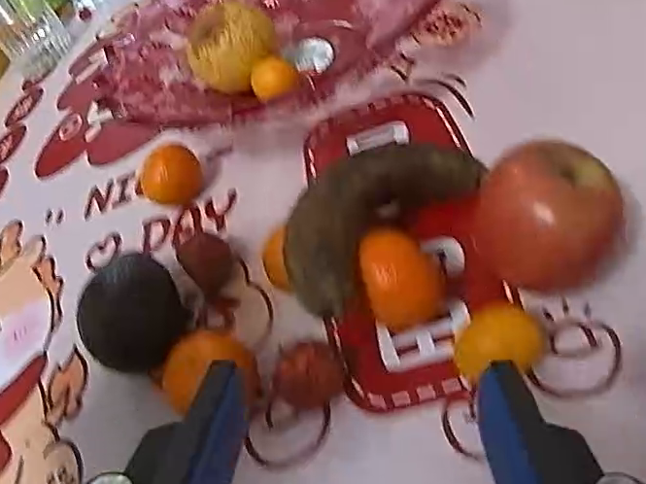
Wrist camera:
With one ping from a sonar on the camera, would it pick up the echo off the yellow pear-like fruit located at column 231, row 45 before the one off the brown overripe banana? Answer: no
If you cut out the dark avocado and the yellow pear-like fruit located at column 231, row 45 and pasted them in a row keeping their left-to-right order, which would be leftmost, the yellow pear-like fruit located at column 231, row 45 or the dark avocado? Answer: the dark avocado
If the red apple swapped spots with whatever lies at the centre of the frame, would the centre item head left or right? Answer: right
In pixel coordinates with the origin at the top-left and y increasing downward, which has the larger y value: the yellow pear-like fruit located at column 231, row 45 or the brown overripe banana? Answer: the brown overripe banana
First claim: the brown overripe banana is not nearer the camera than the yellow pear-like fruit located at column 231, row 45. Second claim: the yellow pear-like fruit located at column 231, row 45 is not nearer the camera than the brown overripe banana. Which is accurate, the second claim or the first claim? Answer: the second claim
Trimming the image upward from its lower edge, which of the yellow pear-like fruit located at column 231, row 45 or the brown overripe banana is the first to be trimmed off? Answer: the brown overripe banana
